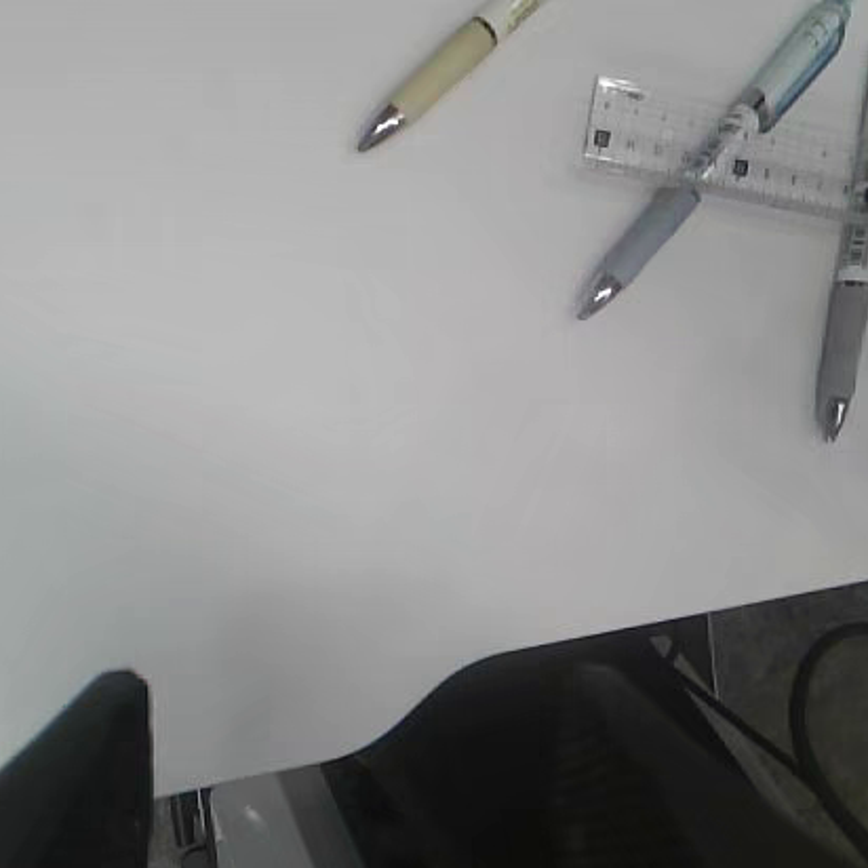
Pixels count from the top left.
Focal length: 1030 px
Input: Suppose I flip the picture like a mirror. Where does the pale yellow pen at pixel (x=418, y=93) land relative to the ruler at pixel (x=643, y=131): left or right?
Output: Right
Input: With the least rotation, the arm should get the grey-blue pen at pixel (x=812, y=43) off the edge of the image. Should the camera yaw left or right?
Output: Left
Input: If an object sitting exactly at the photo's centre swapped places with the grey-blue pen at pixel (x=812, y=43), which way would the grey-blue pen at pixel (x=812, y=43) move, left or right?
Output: Left
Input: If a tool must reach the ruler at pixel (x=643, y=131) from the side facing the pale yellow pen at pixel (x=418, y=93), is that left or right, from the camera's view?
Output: Left
